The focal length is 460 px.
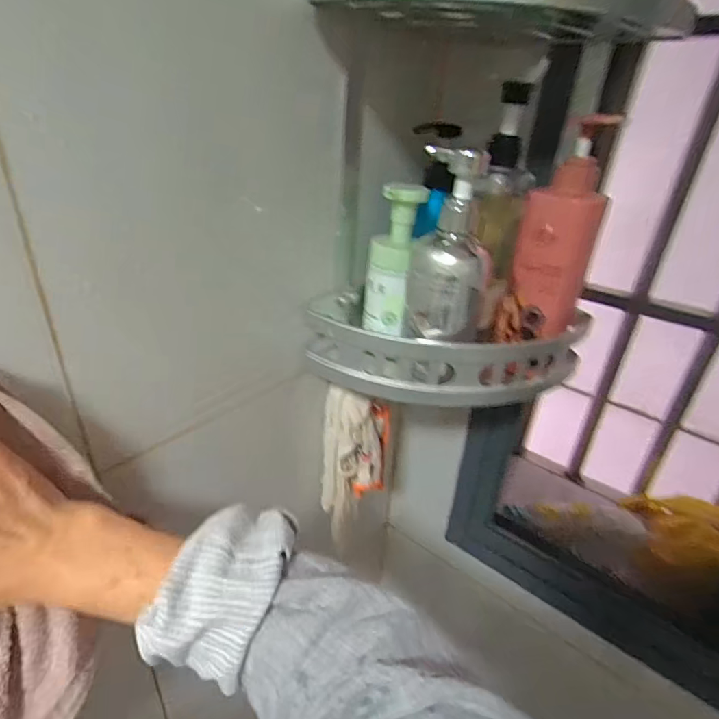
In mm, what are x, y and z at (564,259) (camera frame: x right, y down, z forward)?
(181, -89, 403)

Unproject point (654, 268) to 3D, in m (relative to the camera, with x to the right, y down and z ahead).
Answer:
(0.431, -0.132, 0.666)

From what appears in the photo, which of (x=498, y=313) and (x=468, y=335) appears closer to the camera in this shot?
(x=468, y=335)

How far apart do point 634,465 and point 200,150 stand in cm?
83.0

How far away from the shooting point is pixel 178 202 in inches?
19.29

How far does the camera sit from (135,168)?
0.473m

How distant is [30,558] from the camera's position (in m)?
0.253

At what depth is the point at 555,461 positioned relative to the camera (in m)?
0.904

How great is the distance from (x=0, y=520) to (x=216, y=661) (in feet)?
0.462

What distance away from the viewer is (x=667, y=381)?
70.3 centimetres

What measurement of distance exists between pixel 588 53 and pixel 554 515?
0.617 meters

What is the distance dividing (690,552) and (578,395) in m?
0.288

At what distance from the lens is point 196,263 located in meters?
0.500

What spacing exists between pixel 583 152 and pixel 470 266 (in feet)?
0.451

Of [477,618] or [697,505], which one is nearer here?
[697,505]

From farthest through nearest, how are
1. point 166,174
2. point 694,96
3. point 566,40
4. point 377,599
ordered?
point 694,96
point 166,174
point 566,40
point 377,599

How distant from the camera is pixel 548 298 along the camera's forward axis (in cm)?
42.6

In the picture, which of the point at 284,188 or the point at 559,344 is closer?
the point at 559,344

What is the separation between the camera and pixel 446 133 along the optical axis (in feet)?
1.470

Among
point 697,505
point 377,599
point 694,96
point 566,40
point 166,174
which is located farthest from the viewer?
point 697,505

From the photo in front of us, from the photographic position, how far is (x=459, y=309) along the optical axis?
0.396 metres

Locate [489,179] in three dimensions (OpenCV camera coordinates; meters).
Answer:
(0.114, -0.159, 0.402)

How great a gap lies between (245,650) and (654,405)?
0.739m
